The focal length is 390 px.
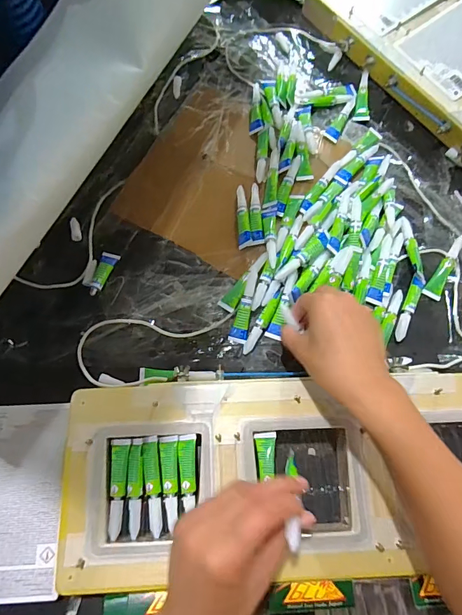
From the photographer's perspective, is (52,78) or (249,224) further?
(249,224)

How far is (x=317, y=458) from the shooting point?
0.388 meters

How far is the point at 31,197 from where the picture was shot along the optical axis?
0.302 m

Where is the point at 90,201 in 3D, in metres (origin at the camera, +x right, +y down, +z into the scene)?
(-0.169, -0.128, 0.465)

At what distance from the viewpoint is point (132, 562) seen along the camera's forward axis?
332 millimetres

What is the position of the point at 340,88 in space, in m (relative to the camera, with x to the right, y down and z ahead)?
(0.150, -0.299, 0.526)

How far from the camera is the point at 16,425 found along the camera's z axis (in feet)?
1.261

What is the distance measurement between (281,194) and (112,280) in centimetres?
22.3

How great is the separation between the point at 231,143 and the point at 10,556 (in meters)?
0.501

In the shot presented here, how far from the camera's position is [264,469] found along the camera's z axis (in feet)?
1.150

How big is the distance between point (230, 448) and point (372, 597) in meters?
0.183

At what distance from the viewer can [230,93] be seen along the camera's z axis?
0.529m

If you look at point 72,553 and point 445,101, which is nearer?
point 72,553

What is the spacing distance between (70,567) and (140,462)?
0.096 metres

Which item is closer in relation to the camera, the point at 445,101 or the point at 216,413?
the point at 216,413

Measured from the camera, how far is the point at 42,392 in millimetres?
400

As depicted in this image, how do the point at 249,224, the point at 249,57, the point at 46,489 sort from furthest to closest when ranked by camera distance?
the point at 249,57, the point at 249,224, the point at 46,489

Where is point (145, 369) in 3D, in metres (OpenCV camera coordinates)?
(-0.091, 0.066, 0.408)

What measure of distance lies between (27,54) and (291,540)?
417 mm

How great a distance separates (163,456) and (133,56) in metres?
0.356

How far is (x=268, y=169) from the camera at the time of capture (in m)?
0.472

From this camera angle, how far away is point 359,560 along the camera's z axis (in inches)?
13.01

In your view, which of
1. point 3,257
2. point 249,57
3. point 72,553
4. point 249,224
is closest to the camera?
point 3,257
